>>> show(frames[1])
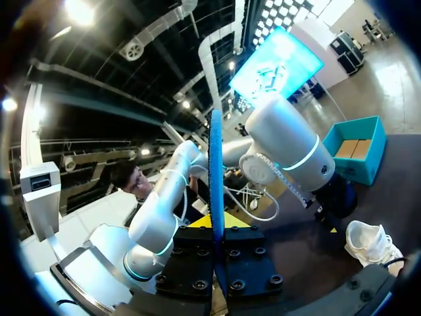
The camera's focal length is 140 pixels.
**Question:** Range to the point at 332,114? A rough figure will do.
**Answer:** 2.6 metres

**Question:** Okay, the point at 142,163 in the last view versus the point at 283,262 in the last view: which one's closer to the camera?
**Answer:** the point at 283,262 in the last view

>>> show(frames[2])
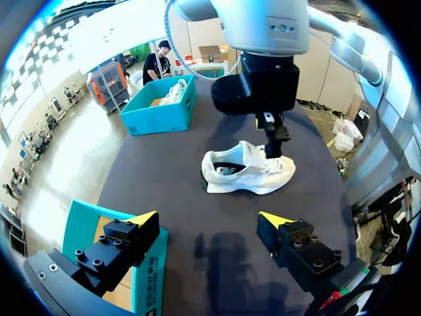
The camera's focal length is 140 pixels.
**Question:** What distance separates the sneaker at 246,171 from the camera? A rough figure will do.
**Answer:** 0.3 metres

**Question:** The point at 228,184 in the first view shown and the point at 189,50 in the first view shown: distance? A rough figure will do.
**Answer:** 4.6 metres

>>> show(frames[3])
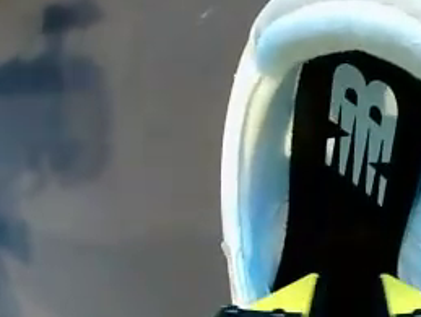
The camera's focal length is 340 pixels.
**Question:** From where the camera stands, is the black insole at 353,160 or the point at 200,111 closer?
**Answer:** the black insole at 353,160

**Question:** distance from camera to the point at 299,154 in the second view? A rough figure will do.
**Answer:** 0.5 metres

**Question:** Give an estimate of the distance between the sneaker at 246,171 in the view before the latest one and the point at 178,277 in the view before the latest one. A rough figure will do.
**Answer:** 0.3 metres

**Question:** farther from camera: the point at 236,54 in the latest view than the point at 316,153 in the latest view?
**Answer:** yes

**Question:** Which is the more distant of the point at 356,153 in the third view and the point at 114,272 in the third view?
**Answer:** the point at 114,272 in the third view

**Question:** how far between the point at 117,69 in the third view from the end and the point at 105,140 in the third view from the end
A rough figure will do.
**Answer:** 2.6 metres

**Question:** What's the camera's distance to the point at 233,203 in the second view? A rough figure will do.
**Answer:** 0.4 metres

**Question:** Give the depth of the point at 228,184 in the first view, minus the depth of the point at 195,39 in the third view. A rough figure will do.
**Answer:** 2.6 metres

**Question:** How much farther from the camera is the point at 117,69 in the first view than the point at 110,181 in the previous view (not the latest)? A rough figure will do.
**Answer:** 2.0 metres

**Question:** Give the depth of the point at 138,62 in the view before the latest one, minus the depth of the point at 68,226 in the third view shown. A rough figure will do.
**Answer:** 4.4 metres

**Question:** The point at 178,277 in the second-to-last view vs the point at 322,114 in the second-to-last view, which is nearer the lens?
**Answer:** the point at 178,277 in the second-to-last view

